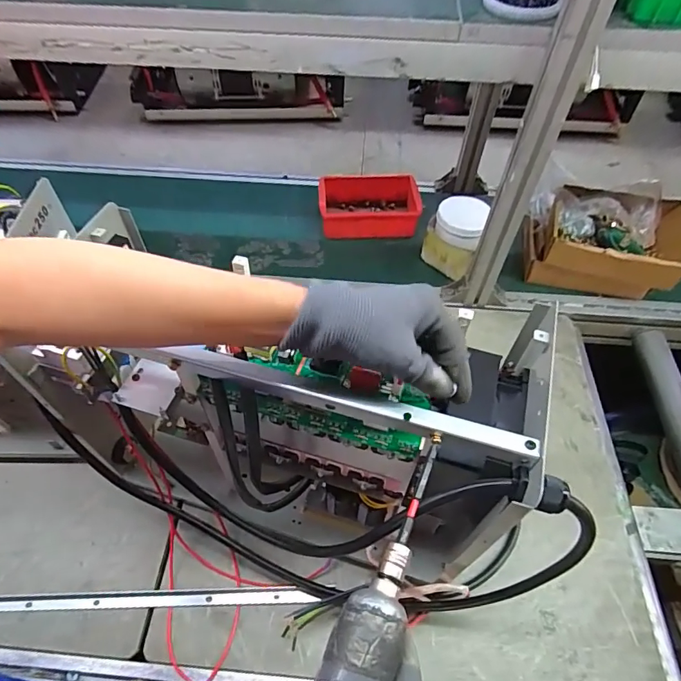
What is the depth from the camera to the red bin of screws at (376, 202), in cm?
91.6
